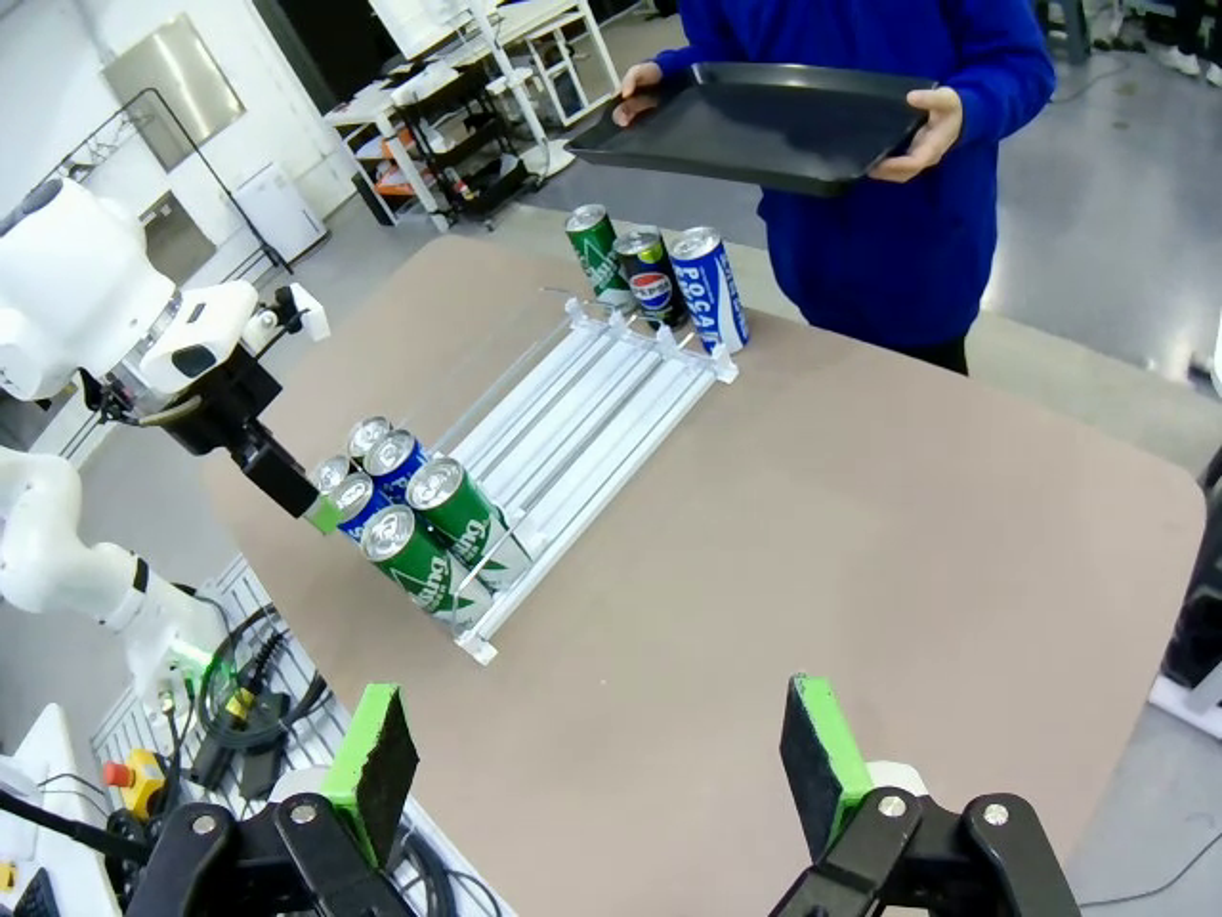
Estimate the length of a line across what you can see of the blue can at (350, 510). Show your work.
True size: about 4.6 cm
Edges: (338, 525), (373, 484)
Size in pixels = sqrt((373 - 338)^2 + (525 - 484)^2) = 54 px
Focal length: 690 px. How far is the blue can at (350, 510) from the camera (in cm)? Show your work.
Depth = focal length * true size / size in pixels = 690 * 4.6 / 54 = 58.8 cm
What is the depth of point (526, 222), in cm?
297.3
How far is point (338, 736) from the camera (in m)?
0.769
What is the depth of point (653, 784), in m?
0.471
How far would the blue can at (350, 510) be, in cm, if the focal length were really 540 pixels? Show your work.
Depth = focal length * true size / size in pixels = 540 * 4.6 / 54 = 46.0 cm
